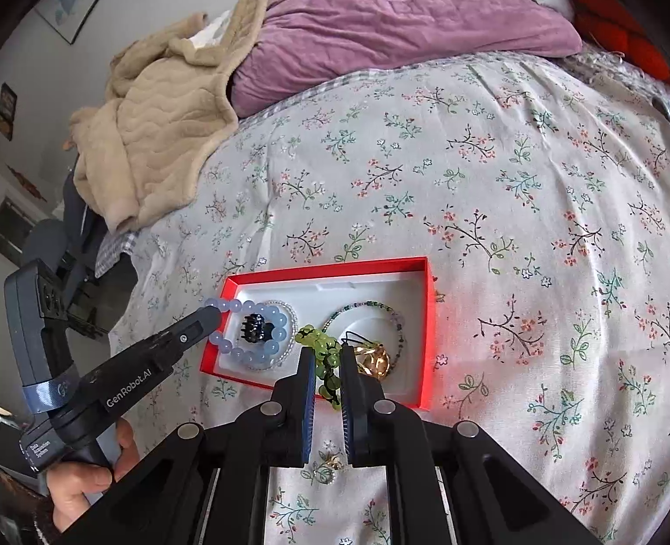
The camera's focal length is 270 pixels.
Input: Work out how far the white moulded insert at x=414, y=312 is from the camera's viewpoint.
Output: ~16.8 centimeters
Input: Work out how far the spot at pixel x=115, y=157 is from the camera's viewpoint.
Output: ~55.7 centimeters
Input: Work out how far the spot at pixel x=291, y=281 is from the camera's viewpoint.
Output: ~22.2 centimeters
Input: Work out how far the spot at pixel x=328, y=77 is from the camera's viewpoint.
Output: ~44.4 centimeters
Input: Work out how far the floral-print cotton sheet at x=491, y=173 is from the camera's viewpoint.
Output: ~22.3 centimeters
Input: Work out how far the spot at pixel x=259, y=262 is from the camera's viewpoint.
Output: ~30.5 centimeters
